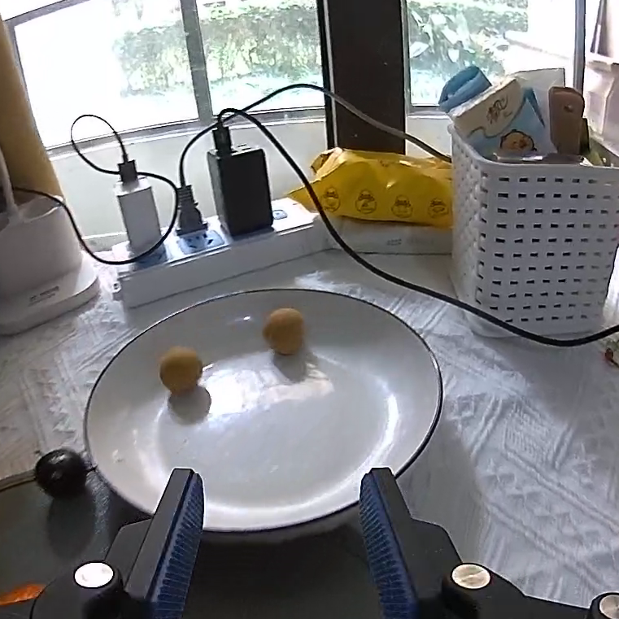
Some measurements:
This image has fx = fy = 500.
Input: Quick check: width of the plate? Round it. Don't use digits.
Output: Seven inches
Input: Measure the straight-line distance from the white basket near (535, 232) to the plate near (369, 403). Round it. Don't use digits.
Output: Five inches
